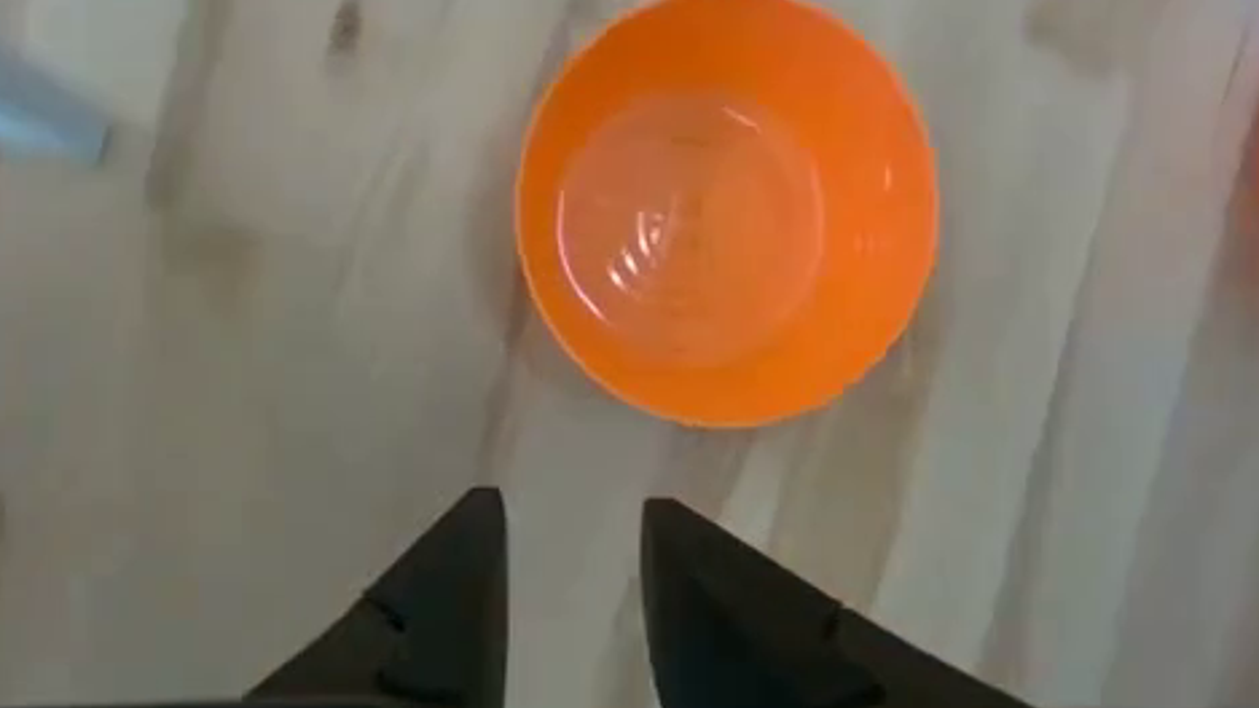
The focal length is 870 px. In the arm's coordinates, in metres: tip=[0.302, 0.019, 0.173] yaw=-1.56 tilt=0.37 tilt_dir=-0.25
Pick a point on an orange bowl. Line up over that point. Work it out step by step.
Orange bowl: at (728, 170)
Spot straight below the gripper: (488, 445)
Gap right in the image ≈ 0.077 m
Gap up in the image ≈ 0.088 m
Image right, in the arm's axes = (cos(yaw), sin(yaw)) = (cos(-1.56), sin(-1.56)) = (0.011, -1.000)
Image up, in the arm's axes = (-sin(yaw), cos(yaw)) = (1.000, 0.011)
Move = gap right × image right + gap up × image up = 0.077 × (0.011, -1.000) + 0.088 × (1.000, 0.011) = (0.089, -0.076) m
New position = tip + move = (0.302, 0.019) + (0.089, -0.076) = (0.391, -0.057) m
Length of the move = √(0.089² + (-0.076)²) = 0.117 m
Already lined up (within 0.02 m)? 0.117 ≥ 0.02, so no
